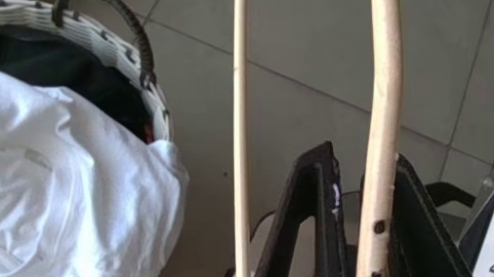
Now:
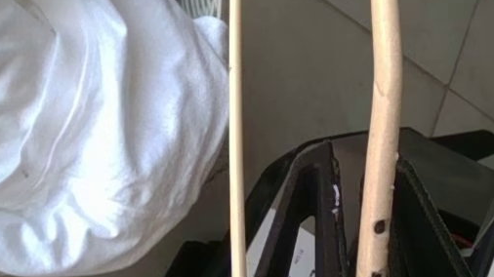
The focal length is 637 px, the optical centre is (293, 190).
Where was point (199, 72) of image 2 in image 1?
[150, 179]
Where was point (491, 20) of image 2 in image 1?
[489, 80]
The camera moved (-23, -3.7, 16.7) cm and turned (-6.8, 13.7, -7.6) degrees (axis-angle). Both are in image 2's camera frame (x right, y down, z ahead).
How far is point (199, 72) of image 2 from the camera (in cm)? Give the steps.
In image 1: (150, 179)
Lens distortion: small
With the camera's turn undone = (150, 179) rotated by (6.8, -13.7, 7.6) degrees = (-17, 67)
Disparity in x = -17 − 199 = -216 px
Pixels from centre = -17 − 293 = -310 px
Depth = (focal length × move right − pixels from centre × move ahead) ÷ disparity = (637 × (-23) − (-310) × 16.7) ÷ (-216) = (-14651 − (-5177)) ÷ (-216) = -9474 ÷ (-216) = 43.9 cm
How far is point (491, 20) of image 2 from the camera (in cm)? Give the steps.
In image 1: (489, 80)
Lens distortion: small
With the camera's turn undone = (489, 80) rotated by (6.8, -13.7, 7.6) degrees = (351, 24)
Disparity in x = 351 − 491 = -140 px
Pixels from centre = 351 − 293 = 58 px
Depth = (focal length × move right − pixels from centre × move ahead) ÷ disparity = (637 × (-23) − 58 × 16.7) ÷ (-140) = (-14651 − 968.6) ÷ (-140) = -15619.6 ÷ (-140) = 111.6 cm
